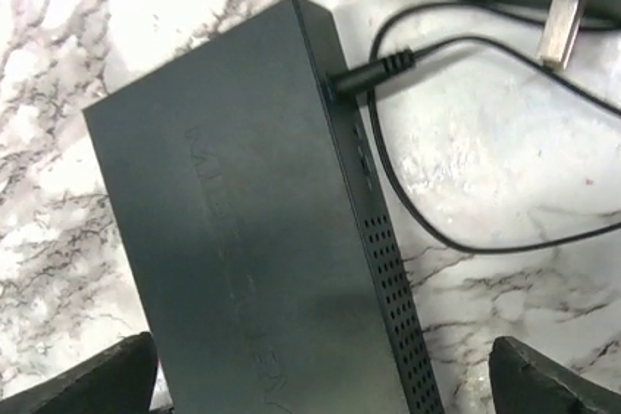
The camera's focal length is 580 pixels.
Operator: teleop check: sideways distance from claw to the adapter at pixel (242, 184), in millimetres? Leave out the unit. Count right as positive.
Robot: -27
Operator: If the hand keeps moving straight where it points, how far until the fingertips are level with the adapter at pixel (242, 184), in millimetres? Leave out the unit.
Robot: 66
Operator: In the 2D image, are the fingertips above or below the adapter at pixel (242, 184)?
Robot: below
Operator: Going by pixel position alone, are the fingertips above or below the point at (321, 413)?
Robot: above
